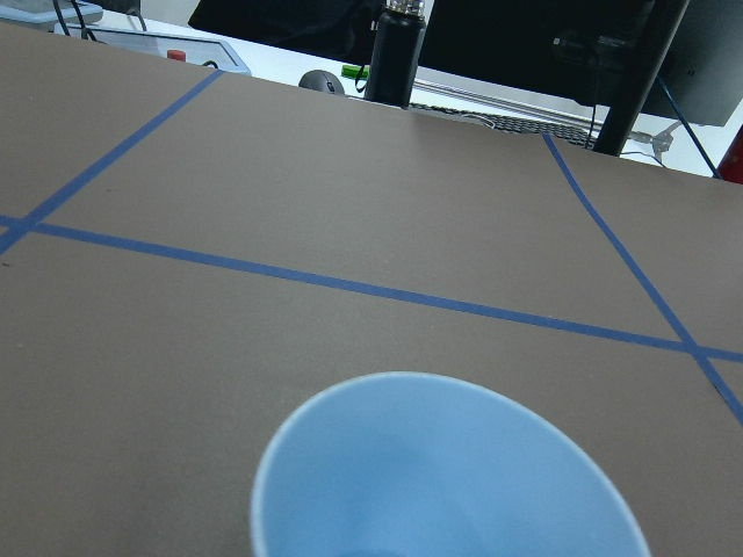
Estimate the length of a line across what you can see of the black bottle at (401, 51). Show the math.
Physical span ≈ 6.4 cm
Opposite edges: (373, 46), (418, 54)
Apparent span = √((418 - 373)² + (54 - 46)²) = 46 px
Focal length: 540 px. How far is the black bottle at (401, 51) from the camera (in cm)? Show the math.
Depth = focal length × physical span / apparent span = 540 × 6.4 / 46 = 75.1 cm
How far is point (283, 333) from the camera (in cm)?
26.8
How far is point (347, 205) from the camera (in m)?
0.399
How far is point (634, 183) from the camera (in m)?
0.581
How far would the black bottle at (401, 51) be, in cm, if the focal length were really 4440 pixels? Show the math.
Depth = focal length × physical span / apparent span = 4440 × 6.4 / 46 = 617.7 cm
